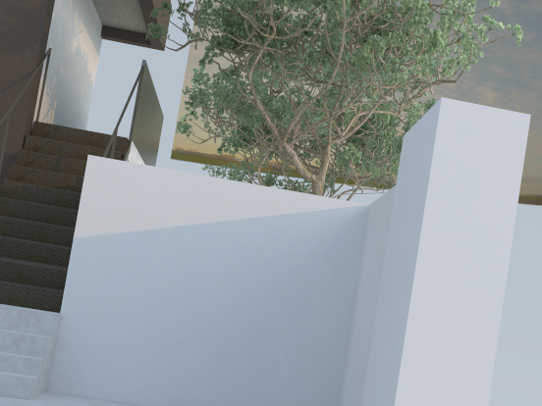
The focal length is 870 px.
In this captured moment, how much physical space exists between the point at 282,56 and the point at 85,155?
271cm

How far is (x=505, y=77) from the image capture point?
70.7 feet

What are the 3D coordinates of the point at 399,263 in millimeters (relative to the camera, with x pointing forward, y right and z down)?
(4837, 722, 339)

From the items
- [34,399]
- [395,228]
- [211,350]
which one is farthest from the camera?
[211,350]

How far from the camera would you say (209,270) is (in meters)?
8.32

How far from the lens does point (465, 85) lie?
21.9 meters

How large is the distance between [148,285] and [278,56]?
143 inches

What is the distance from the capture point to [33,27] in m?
10.7

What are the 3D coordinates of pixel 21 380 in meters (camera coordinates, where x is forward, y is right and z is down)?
(7.38, -2.09, 1.49)

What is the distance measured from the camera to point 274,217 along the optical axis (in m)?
8.42

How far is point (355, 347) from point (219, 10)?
5.17 m

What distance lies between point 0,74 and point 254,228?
4110mm

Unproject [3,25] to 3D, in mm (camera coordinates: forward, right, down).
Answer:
(10698, -3105, -2059)

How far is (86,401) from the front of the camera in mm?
7796

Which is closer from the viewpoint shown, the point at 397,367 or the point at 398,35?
the point at 397,367

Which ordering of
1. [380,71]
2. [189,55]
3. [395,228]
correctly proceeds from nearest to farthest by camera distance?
[395,228], [380,71], [189,55]

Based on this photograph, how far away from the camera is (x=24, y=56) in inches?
420

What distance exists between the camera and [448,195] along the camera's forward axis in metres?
4.43

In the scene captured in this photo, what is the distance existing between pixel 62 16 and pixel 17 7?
0.91 m

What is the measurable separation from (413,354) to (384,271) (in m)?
1.02

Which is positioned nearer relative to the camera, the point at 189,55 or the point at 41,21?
the point at 41,21

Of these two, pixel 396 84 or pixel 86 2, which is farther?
pixel 86 2

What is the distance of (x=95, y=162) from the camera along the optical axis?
8.40 m
